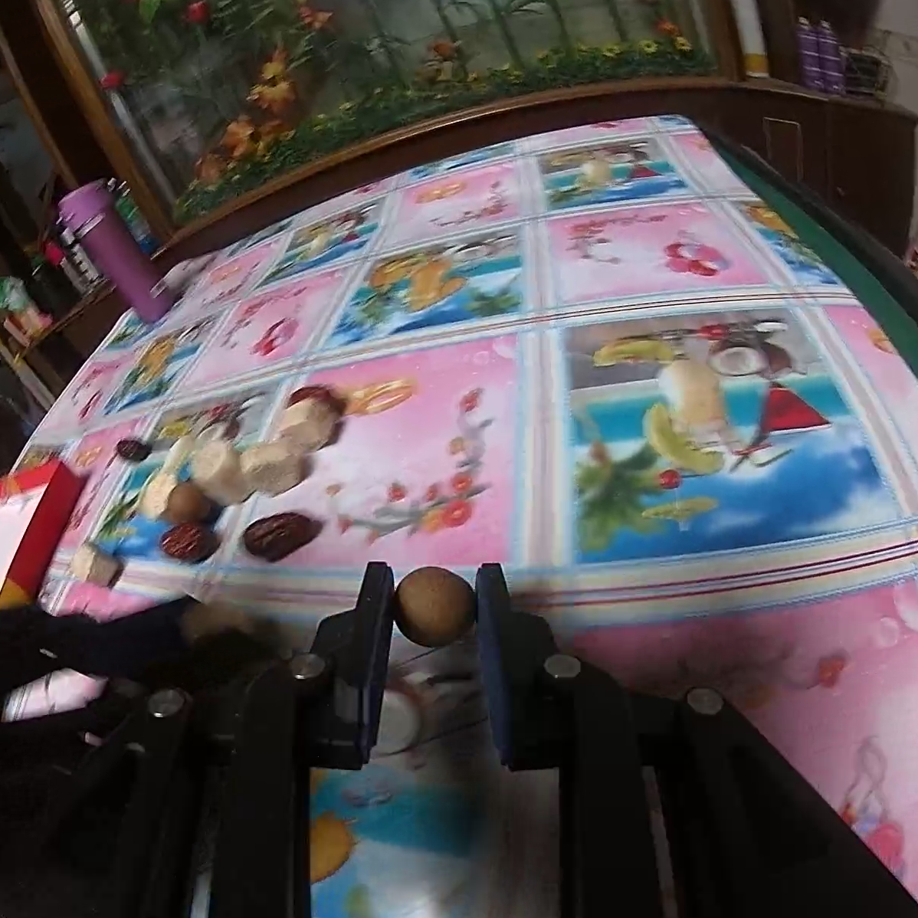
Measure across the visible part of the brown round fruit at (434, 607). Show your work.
True size ~ 2.0 cm
Opposite edges: (434, 567), (434, 647)
Apparent size = 647 - 567 = 80 px
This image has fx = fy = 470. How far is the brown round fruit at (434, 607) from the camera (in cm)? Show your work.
Depth = focal length * true size / apparent size = 470 * 2.0 / 80 = 11.8 cm
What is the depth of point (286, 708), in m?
0.067
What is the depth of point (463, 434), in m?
0.199
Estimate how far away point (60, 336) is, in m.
1.651
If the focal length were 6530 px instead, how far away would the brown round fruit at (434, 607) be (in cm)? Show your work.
Depth = focal length * true size / apparent size = 6530 * 2.0 / 80 = 163.2 cm
